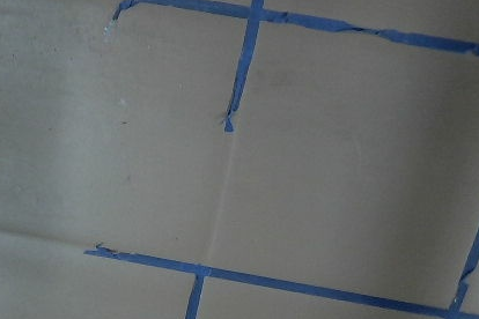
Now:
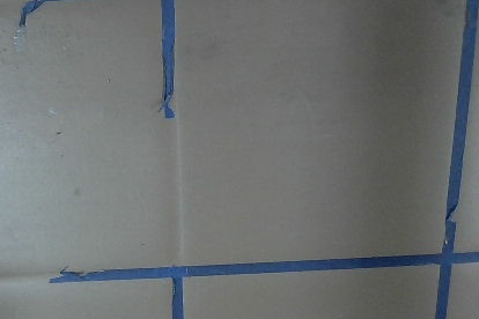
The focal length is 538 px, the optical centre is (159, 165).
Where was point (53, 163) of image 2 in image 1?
[113, 149]
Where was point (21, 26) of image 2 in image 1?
[114, 19]
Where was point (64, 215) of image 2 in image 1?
[111, 197]
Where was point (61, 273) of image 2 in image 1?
[97, 247]
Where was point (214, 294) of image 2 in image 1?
[230, 297]
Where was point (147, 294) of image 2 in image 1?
[169, 283]
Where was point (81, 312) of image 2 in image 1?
[106, 286]
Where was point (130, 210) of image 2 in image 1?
[172, 206]
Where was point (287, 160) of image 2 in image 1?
[327, 193]
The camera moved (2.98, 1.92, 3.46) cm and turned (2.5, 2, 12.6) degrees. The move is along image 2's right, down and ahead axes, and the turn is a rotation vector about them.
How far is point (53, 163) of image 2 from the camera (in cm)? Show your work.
In image 1: (113, 149)
Lens distortion: small
Corrected for the turn = (113, 149) rotated by (-2.5, -2, -12.6) degrees = (94, 185)
Parallax in x = 94 − 53 = 41 px
Pixels from centre = 94 − 159 = -65 px
Depth = (focal length × move right − pixels from centre × move ahead) / parallax = (538 × 2.98 − (-65) × 3.46) / 41 = (1603.24 − (-224.9)) / 41 = 1828.14 / 41 = 44.6 cm
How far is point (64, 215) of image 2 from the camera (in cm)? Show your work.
In image 1: (111, 197)
Lens distortion: small
Corrected for the turn = (111, 197) rotated by (-2.5, -2, -12.6) degrees = (103, 232)
Parallax in x = 103 − 64 = 39 px
Pixels from centre = 103 − 159 = -56 px
Depth = (focal length × move right − pixels from centre × move ahead) / parallax = (538 × 2.98 − (-56) × 3.46) / 39 = (1603.24 − (-193.76)) / 39 = 1797 / 39 = 46.1 cm
